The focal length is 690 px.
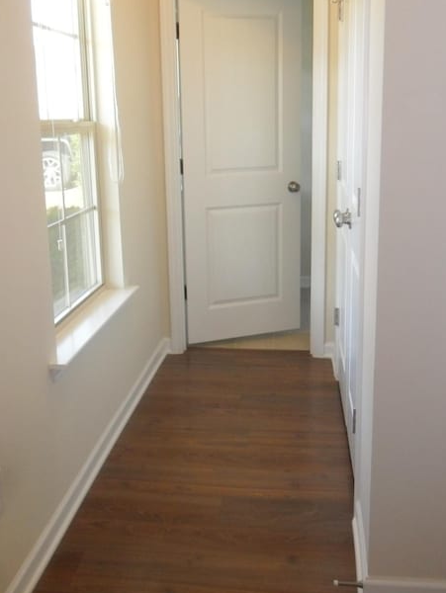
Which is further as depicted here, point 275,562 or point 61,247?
point 61,247

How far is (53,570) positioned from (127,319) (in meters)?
1.28

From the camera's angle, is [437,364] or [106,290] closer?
[437,364]

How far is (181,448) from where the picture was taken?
114 inches

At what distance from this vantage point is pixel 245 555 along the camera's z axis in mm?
2197

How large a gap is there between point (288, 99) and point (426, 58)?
7.71 feet

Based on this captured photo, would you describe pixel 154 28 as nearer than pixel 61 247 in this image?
No

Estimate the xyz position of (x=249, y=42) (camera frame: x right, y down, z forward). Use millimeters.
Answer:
(149, -1411, 3766)

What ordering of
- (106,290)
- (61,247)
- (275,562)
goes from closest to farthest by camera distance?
1. (275,562)
2. (61,247)
3. (106,290)

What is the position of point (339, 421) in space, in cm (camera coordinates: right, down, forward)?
(53, 56, 314)

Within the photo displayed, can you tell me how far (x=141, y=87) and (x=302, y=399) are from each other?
5.77ft

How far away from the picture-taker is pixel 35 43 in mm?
2140

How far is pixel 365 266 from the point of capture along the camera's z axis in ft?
6.83

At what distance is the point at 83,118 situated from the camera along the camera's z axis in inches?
111

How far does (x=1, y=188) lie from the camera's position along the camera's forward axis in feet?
5.97

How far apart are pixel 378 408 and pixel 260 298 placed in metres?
2.35

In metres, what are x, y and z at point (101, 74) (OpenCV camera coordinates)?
(-0.51, -0.94, 2.85)

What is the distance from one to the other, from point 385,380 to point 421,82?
77 cm

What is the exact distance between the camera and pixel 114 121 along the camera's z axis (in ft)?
9.49

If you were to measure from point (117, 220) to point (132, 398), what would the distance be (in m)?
0.86

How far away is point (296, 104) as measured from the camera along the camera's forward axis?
395 cm

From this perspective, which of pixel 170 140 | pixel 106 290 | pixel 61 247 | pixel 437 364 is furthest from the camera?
pixel 170 140

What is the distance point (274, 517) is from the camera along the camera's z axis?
240 centimetres
